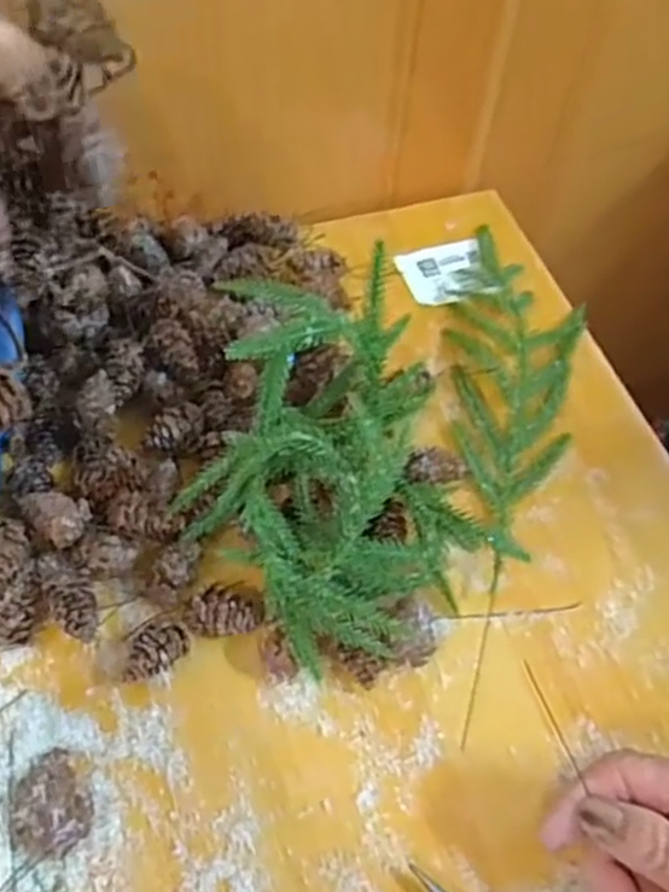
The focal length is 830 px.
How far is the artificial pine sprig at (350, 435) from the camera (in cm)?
39.5
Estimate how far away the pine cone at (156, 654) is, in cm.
38.4
